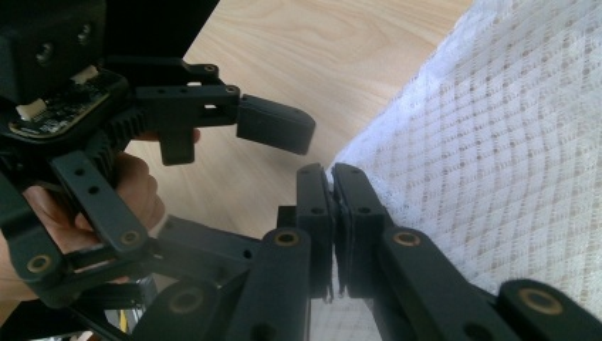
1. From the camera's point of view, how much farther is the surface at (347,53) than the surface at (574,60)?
Around 3.5 in
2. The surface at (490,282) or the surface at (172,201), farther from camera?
The surface at (172,201)
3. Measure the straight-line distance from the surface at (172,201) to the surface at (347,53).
Around 7.9 in
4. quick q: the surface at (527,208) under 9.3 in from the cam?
Yes
